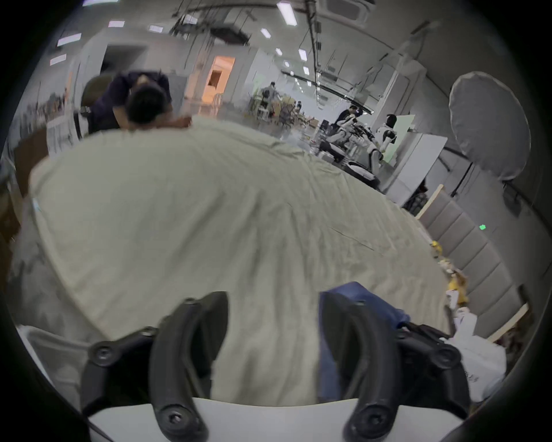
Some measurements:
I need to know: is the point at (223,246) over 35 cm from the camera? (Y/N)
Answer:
N
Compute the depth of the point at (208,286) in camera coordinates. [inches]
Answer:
7.1 in
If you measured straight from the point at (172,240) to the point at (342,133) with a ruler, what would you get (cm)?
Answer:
428.0 cm
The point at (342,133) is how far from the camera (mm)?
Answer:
3435 mm
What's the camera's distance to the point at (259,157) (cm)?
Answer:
58.8 cm
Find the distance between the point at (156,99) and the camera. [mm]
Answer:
456 mm
